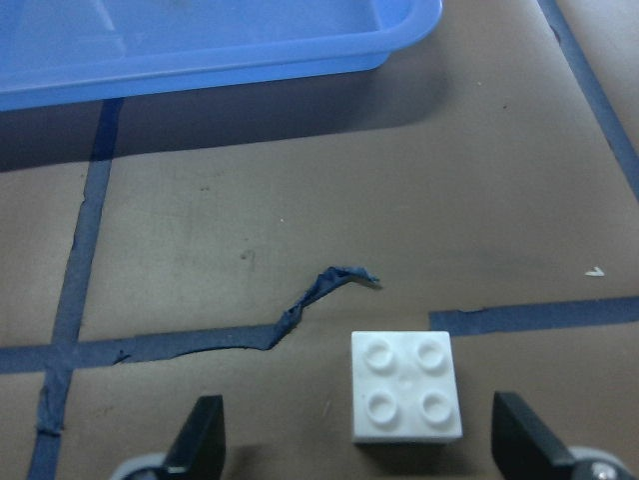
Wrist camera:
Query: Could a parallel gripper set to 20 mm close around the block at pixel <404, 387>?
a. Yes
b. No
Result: b
